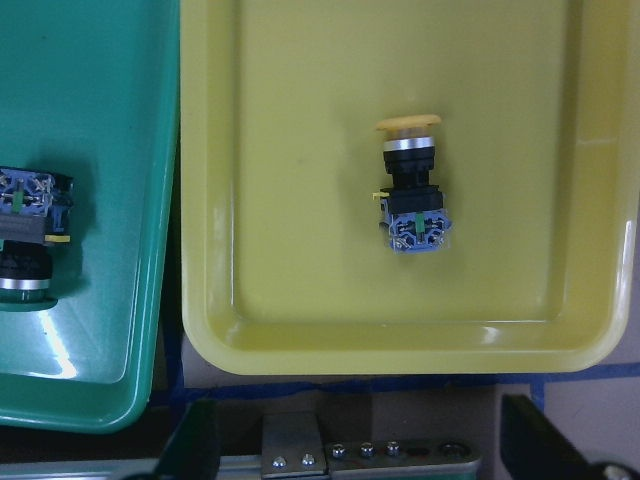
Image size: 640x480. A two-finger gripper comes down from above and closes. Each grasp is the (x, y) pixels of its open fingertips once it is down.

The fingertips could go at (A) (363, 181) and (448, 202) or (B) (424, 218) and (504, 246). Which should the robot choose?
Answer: A

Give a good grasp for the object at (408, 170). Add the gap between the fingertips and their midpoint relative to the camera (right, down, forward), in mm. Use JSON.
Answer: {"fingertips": [[352, 192], [449, 180]], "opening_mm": 60, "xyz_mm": [48, -32, 282]}

